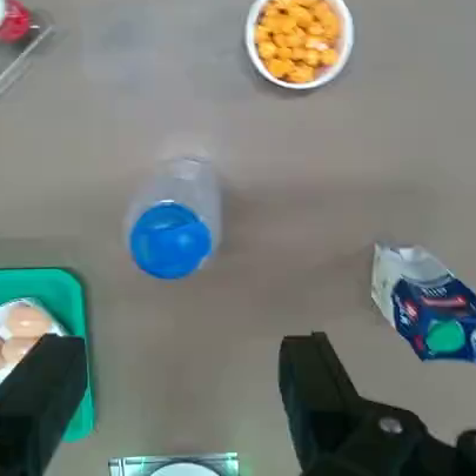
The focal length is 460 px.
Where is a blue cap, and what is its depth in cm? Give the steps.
Position in the image: (171, 241)
Edges: (142, 215), (196, 269)
Apparent size = sqrt((196 - 142)**2 + (269 - 215)**2) = 76 px
Physical size ~ 6.2 cm
Depth = focal length * physical size / apparent size = 460 * 6.2 / 76 = 37.5 cm
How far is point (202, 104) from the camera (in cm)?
58.6
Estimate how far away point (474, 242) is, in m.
0.62
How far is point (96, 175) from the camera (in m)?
0.60
